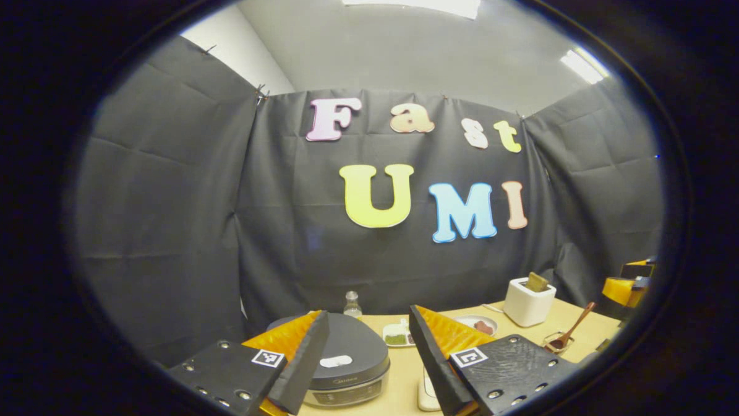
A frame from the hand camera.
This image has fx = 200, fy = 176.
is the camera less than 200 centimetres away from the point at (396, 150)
yes
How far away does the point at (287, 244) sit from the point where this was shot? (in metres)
0.873 metres
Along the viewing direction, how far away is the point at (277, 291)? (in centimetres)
83.5 centimetres
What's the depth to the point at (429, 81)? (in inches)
83.8 inches
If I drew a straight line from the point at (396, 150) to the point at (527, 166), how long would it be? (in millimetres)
855 millimetres
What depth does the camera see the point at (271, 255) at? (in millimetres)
853 millimetres
